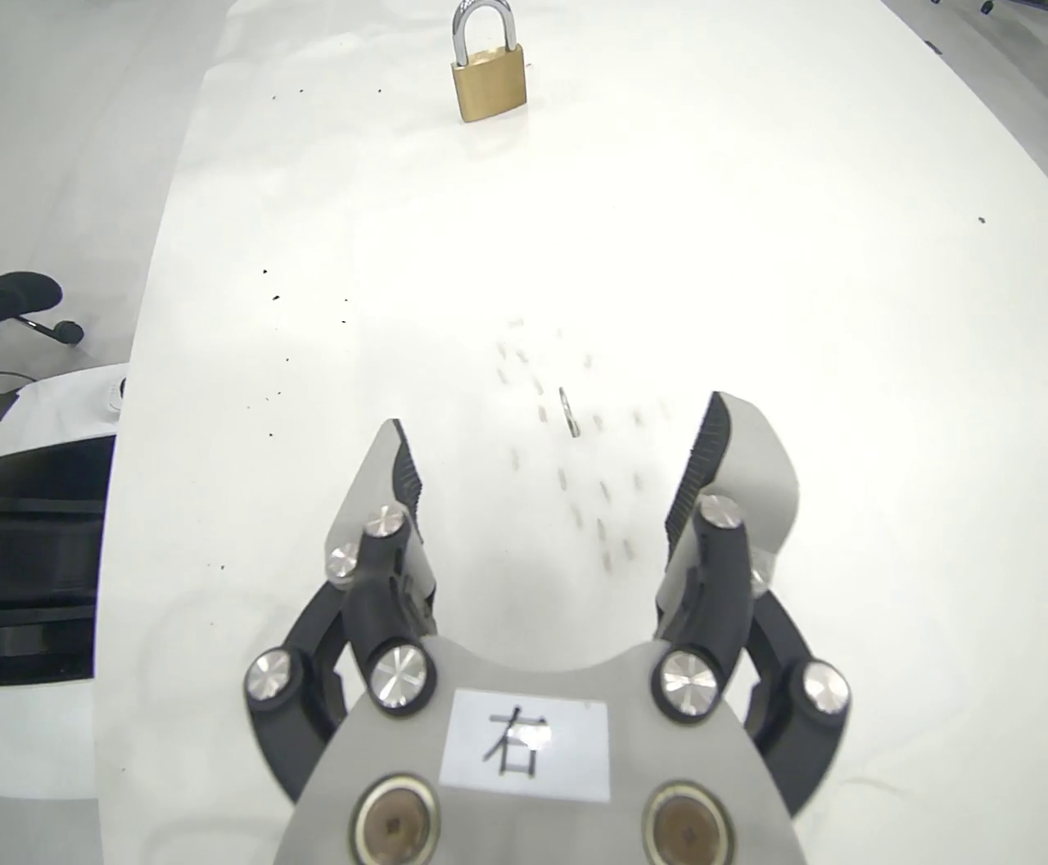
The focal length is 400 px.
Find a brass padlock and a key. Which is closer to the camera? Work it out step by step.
Brass padlock: pixel (488, 72), depth ≈ 22.8 cm
Key: pixel (568, 412), depth ≈ 17.1 cm
Comparison: 17.1 < 22.8
Answer: key
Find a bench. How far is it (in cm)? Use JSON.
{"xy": [737, 204], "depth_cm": 20.6}
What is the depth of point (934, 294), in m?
0.180
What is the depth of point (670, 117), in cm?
23.5
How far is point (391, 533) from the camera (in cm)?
8.4
